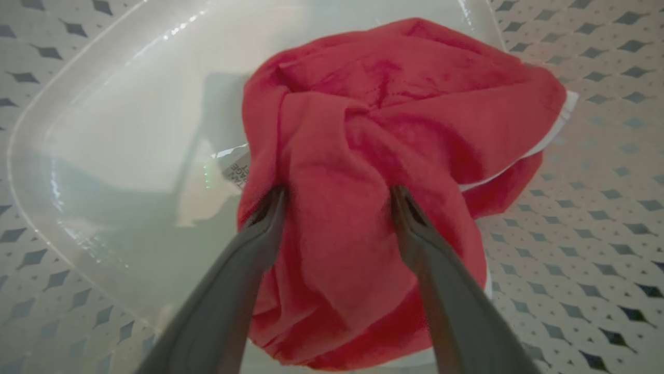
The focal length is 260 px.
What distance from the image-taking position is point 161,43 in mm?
96

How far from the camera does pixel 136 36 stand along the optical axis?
8.8 cm

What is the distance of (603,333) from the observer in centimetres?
10.4

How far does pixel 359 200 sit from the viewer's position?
0.099 m

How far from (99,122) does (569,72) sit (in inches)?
8.85

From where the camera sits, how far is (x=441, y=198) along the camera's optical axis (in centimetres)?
10.8

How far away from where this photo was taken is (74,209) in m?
0.105

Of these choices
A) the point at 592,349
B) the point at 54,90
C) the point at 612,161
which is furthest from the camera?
the point at 612,161

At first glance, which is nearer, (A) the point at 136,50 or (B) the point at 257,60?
(A) the point at 136,50

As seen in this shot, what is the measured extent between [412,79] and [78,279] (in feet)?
0.565

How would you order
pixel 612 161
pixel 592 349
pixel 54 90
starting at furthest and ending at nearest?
1. pixel 612 161
2. pixel 592 349
3. pixel 54 90

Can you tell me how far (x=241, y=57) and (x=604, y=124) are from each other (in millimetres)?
190

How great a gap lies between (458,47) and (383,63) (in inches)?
1.76

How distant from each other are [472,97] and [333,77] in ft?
0.206

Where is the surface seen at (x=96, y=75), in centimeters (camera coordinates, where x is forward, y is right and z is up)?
(8.7, -8.5, 3.7)

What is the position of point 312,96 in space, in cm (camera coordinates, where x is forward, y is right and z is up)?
(10.6, -0.8, 3.4)

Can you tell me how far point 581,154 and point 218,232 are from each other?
0.695 ft

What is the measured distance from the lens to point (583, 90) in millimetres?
130

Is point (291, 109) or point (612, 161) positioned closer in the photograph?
point (291, 109)

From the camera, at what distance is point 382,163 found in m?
0.107

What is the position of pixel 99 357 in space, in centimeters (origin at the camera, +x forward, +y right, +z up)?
(9.8, -9.7, -7.4)

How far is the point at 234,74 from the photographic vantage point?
0.121 m

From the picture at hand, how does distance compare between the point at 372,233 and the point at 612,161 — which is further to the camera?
the point at 612,161
